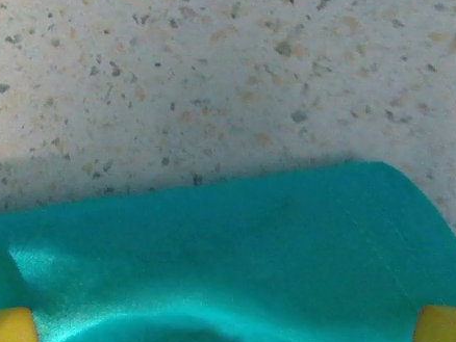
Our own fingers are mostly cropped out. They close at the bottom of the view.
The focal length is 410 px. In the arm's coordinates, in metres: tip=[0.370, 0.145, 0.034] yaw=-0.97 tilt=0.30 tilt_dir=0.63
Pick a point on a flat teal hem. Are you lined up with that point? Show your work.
Flat teal hem: pixel (237, 266)
Going straight down, the gripper lands at: (224, 310)
Offset right in the picture ≈ 0.004 m
Offset up in the picture ≈ 0.011 m
Picture right, in the arm's axes = (cos(yaw), sin(yaw)) = (cos(-0.97), sin(-0.97)) = (0.565, -0.825)
Picture up, in the arm's axes = (-sin(yaw), cos(yaw)) = (0.825, 0.565)
Move = offset right · picture right + offset up · picture up = 0.004 · (0.565, -0.825) + 0.011 · (0.825, 0.565) = (0.011, 0.003) m
New position = tip + move = (0.370, 0.145) + (0.011, 0.003) = (0.381, 0.148) m
Distance to move = √(0.011² + 0.003²) = 0.011 m
Lined up (within 0.02 m)? 0.011 < 0.02, so yes
